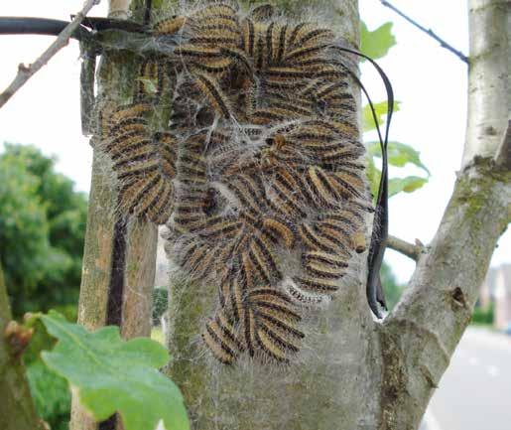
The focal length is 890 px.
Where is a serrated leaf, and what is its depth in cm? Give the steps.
Location: (398, 154)
Edges: (367, 145), (428, 169)
Apparent span = √((428 - 367)² + (169 - 145)²) = 66 px
True span ≈ 4.1 cm
Depth = focal length × true span / apparent span = 890 × 4.1 / 66 = 55.3 cm
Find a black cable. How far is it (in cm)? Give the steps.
Location: (381, 197)
Edges: (373, 60), (379, 316)
Apparent span = √((379 - 373)² + (316 - 60)²) = 256 px
True span ≈ 12.7 cm
Depth = focal length × true span / apparent span = 890 × 12.7 / 256 = 44.2 cm
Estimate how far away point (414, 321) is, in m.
0.44
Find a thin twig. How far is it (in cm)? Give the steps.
Location: (405, 247)
Edges: (387, 240), (420, 253)
Apparent span = √((420 - 387)² + (253 - 240)²) = 35 px
True span ≈ 2.0 cm
Depth = focal length × true span / apparent span = 890 × 2.0 / 35 = 50.9 cm
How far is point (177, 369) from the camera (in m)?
0.41
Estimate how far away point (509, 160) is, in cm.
48.9
